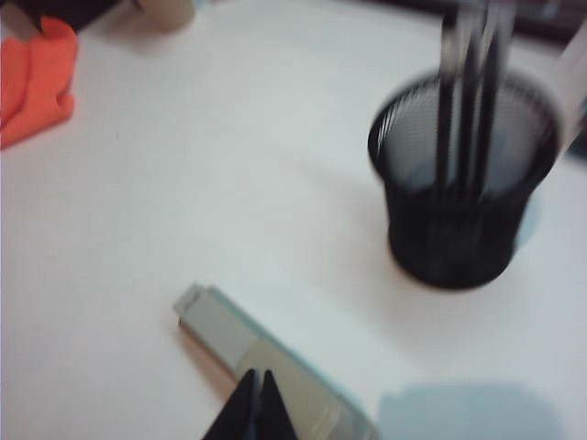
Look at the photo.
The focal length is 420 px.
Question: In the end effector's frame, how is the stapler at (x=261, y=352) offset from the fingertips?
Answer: left: 14 millimetres, then down: 105 millimetres, then forward: 98 millimetres

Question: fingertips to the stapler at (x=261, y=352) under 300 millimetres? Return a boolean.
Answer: true

